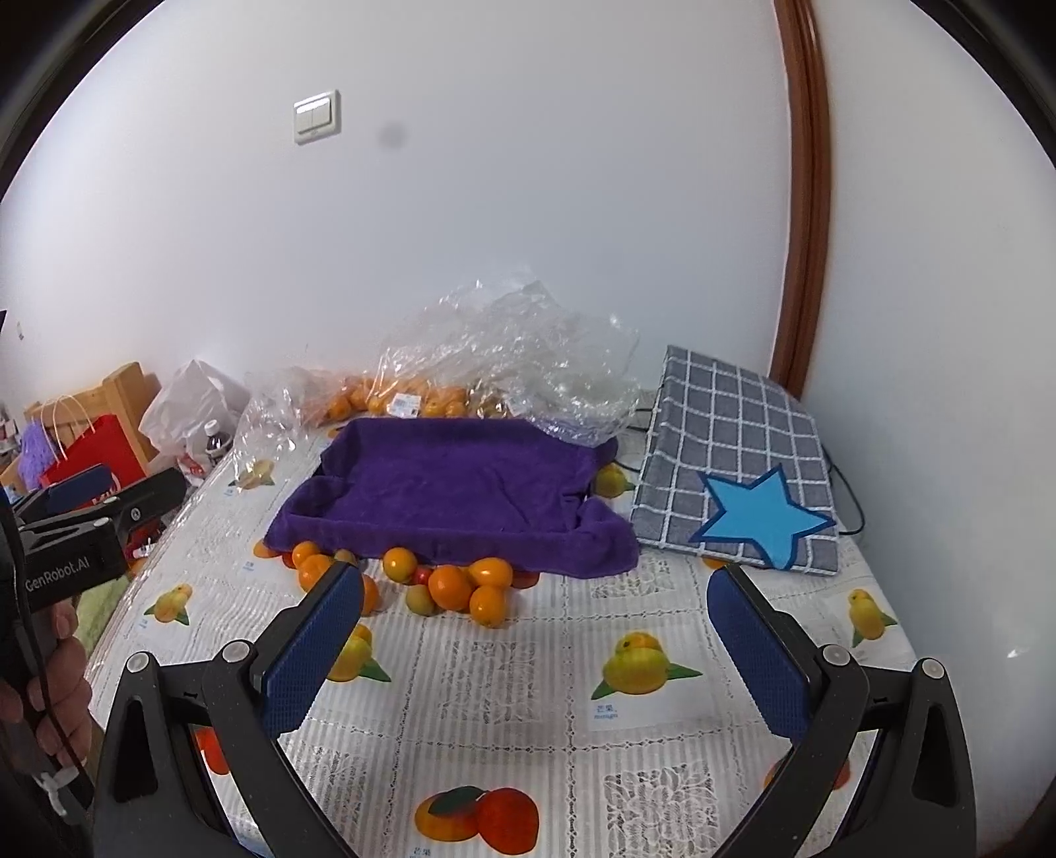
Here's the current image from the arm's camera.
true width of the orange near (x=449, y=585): 0.039 m
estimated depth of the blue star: 0.385 m
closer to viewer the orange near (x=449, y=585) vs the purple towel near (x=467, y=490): The orange
